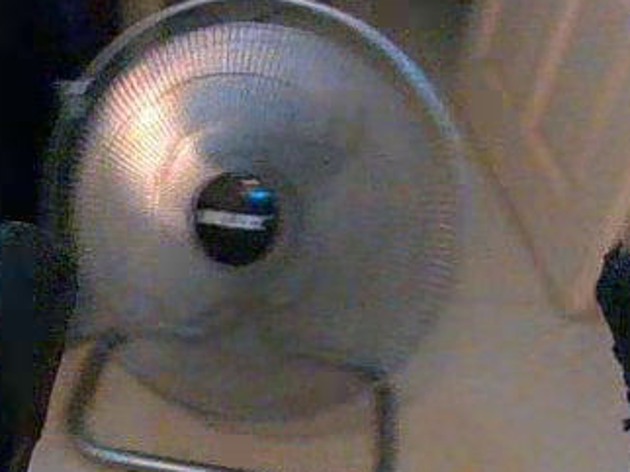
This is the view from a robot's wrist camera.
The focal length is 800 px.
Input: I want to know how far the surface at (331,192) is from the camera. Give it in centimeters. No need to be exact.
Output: 77 centimeters
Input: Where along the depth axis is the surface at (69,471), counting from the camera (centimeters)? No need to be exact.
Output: 86 centimeters
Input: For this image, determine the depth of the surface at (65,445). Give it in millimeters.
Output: 889 millimeters
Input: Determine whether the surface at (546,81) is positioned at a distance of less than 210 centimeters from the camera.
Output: yep
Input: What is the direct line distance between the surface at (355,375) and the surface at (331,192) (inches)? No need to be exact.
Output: 7 inches
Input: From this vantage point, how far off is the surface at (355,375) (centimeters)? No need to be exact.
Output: 80 centimeters
